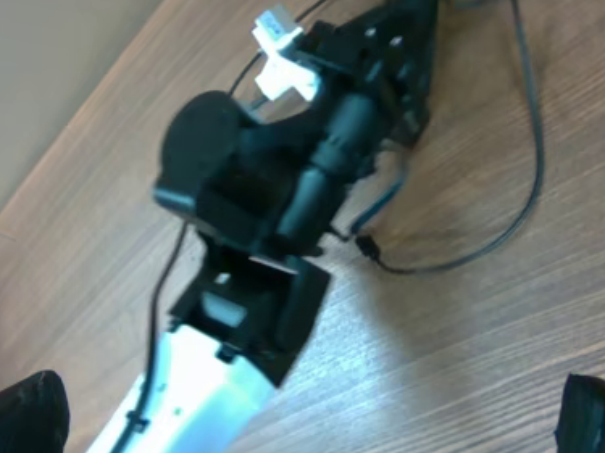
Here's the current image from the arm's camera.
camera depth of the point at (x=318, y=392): 0.43 metres
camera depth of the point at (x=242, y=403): 0.31 metres
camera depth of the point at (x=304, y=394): 0.44 metres
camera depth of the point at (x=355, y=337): 0.41 metres
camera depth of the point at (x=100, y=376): 0.63 metres
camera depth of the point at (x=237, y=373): 0.30 metres
